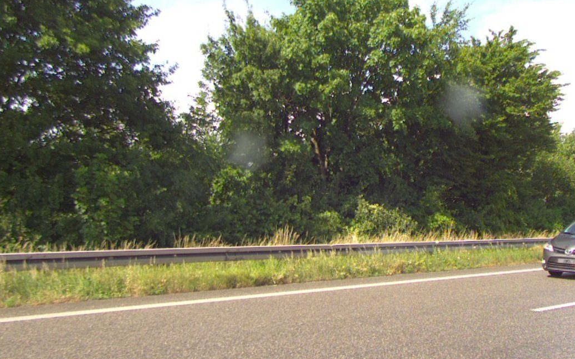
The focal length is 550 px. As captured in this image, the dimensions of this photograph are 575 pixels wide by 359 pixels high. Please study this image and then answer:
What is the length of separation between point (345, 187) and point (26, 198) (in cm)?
1371

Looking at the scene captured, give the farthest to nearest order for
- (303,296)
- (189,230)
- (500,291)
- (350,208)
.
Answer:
1. (350,208)
2. (189,230)
3. (500,291)
4. (303,296)

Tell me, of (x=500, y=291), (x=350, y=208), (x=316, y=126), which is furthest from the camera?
(x=316, y=126)

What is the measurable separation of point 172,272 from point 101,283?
1.31 m

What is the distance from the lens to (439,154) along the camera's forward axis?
21.0m

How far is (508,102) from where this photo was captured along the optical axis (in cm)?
2510

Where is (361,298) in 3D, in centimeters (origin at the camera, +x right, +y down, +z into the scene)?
(131, 202, 955)

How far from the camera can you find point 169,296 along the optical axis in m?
9.77

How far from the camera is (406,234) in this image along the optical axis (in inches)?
728

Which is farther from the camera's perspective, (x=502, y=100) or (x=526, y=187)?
(x=526, y=187)

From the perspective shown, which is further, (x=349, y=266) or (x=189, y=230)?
(x=189, y=230)

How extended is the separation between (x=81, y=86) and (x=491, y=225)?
16.1 metres

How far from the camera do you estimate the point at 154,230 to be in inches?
541

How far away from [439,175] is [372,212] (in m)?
3.87

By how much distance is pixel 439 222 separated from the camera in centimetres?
2018

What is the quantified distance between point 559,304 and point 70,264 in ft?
28.2

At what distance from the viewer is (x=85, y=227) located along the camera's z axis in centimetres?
1300

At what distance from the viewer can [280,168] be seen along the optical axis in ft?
57.8

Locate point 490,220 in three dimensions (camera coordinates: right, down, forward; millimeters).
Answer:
(8395, 1642, 22498)

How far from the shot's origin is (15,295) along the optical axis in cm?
919

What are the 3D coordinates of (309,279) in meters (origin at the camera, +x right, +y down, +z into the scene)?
(0.50, 2.17, 12.34)

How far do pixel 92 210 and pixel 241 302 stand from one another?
19.3 feet

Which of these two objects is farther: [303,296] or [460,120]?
[460,120]
